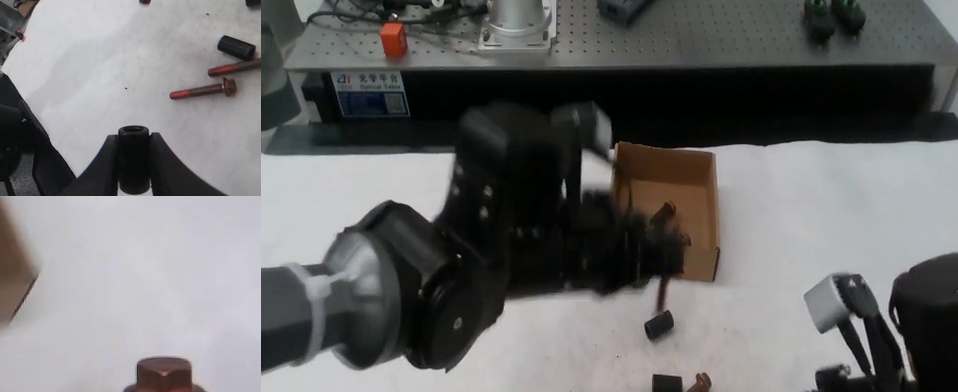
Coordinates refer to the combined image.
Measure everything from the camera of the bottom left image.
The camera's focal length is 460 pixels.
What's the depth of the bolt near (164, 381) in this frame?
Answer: Around 10.1 cm.
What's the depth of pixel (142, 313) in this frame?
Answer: Around 36.6 cm.
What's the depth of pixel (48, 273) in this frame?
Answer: Around 35.0 cm.
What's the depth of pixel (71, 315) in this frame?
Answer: Around 33.7 cm.
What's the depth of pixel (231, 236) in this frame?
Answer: Around 47.3 cm.
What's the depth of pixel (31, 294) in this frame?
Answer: Around 33.2 cm.
